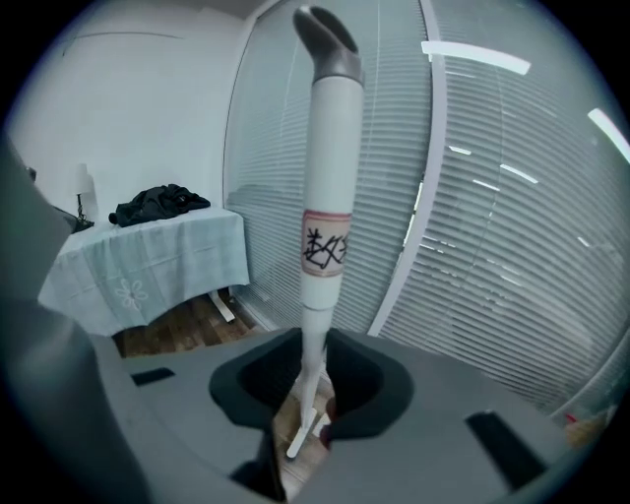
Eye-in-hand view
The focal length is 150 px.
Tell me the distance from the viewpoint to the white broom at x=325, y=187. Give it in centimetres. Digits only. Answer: 6.1
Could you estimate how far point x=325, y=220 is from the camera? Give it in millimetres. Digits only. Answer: 66
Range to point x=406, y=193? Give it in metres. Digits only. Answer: 0.332
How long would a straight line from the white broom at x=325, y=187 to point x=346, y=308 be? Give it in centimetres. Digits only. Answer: 53.6
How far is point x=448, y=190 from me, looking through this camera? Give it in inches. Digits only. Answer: 10.3
